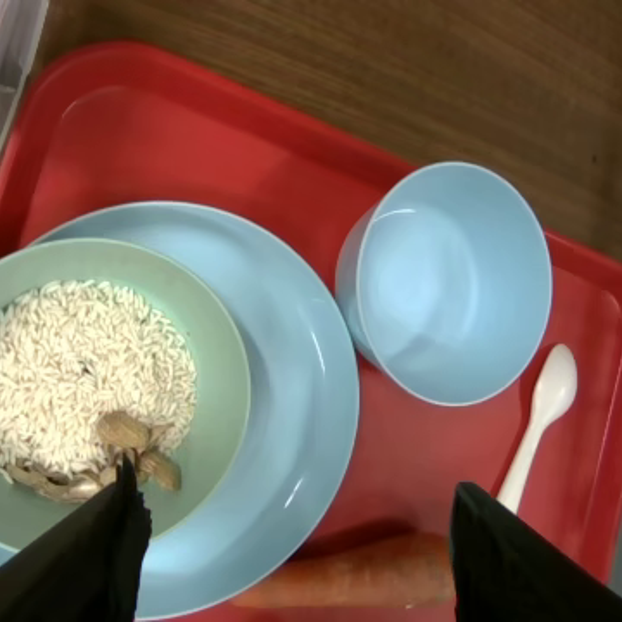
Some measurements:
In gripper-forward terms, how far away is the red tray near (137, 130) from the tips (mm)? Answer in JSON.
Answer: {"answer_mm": 197}
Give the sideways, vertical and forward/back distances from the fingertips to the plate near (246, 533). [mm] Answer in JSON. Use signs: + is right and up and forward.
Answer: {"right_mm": -25, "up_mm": -147, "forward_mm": 129}
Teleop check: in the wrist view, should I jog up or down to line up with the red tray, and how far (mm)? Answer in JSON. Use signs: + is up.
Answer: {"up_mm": 34}
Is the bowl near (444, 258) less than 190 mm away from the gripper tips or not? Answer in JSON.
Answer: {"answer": false}
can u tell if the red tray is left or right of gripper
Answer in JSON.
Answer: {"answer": "left"}
